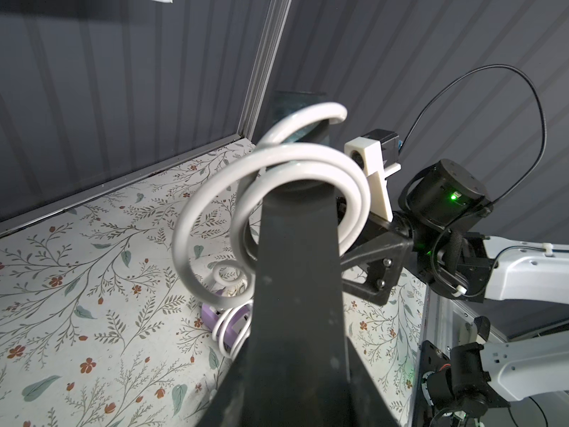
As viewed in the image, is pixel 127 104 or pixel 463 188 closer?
pixel 463 188

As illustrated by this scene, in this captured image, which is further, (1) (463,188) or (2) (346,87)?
(2) (346,87)

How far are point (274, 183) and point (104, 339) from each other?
404mm

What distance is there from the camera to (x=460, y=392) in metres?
0.390

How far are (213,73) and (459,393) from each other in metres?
0.780

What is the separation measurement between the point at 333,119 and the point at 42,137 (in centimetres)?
48.6

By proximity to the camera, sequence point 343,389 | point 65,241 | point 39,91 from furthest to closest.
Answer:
point 65,241 > point 39,91 > point 343,389

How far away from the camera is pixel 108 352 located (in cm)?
34.6

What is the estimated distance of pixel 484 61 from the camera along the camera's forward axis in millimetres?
444

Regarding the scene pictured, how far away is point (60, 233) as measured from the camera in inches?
16.46

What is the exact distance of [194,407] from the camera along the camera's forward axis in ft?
1.118

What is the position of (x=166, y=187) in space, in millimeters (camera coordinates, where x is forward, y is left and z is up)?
(554, 265, 55)

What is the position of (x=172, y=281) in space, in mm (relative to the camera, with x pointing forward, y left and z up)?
(434, 197, -113)

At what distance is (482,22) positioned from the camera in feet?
1.393

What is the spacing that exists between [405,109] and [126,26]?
21.95 inches

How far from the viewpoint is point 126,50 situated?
0.404 m

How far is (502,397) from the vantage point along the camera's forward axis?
1.169ft
